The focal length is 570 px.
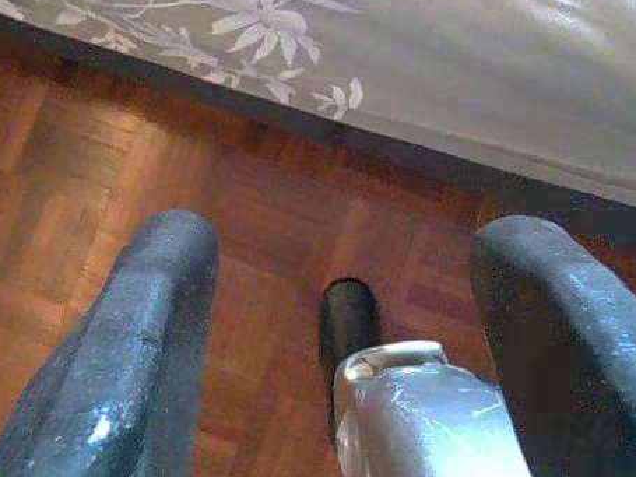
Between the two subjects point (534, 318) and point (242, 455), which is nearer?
point (534, 318)

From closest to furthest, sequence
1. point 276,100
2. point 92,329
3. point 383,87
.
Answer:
point 92,329 → point 383,87 → point 276,100

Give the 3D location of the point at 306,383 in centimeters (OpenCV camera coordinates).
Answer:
(-1.6, 17.5, 69.5)

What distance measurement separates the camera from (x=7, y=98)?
70.1 cm

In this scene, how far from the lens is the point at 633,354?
6.4cm

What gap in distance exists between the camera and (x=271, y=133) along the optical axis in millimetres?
695

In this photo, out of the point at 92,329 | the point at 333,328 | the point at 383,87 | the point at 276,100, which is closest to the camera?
the point at 92,329

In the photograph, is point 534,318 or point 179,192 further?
point 179,192

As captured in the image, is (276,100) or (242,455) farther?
(242,455)

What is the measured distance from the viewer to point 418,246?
69.6 cm

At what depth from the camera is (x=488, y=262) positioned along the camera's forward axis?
0.10 m

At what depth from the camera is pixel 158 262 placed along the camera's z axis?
7.8cm

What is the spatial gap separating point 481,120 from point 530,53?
0.08 m

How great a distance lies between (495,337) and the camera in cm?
10.0

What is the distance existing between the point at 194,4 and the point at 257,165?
0.34 meters

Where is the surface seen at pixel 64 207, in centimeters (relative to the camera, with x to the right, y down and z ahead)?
(-31.8, -3.9, 69.6)

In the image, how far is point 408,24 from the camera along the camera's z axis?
314 mm

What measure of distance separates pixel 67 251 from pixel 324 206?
32.4 cm

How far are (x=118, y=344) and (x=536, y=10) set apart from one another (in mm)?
289

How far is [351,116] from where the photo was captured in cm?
44.9

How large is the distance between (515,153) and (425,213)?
0.29 m

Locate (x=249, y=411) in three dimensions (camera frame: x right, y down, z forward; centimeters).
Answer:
(-8.5, 20.9, 69.4)
